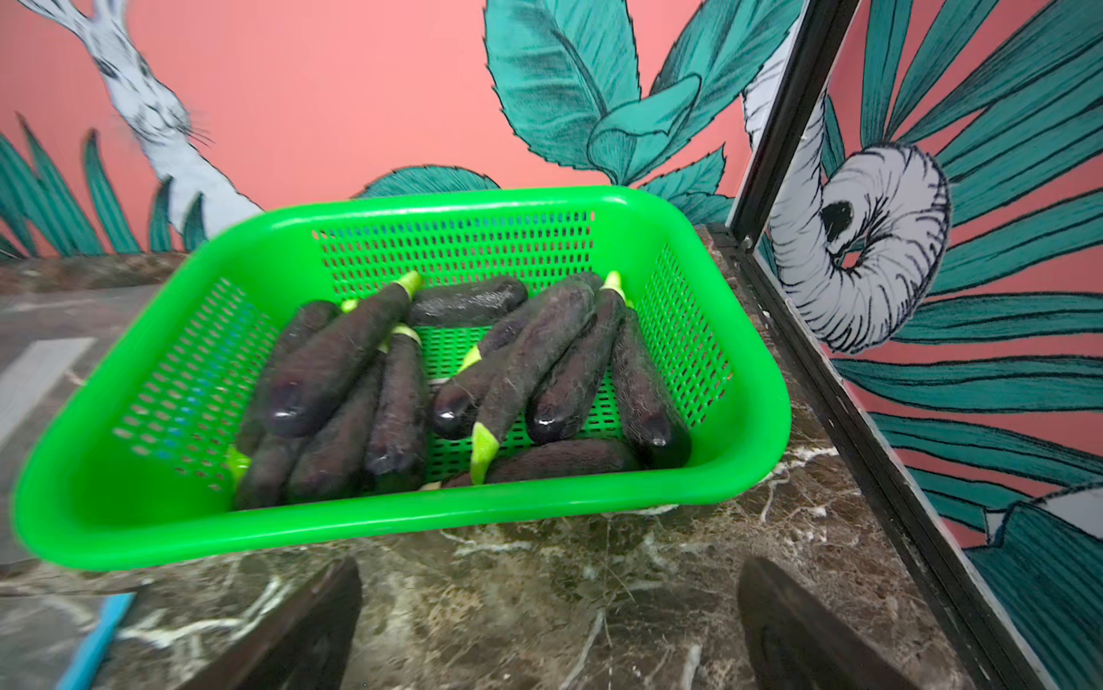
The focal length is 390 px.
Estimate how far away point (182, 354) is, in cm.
25.1
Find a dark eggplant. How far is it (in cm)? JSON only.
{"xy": [656, 432], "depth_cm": 25.2}
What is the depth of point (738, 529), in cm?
25.3
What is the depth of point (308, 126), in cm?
41.6
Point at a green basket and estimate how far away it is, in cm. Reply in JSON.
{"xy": [124, 494], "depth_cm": 19.8}
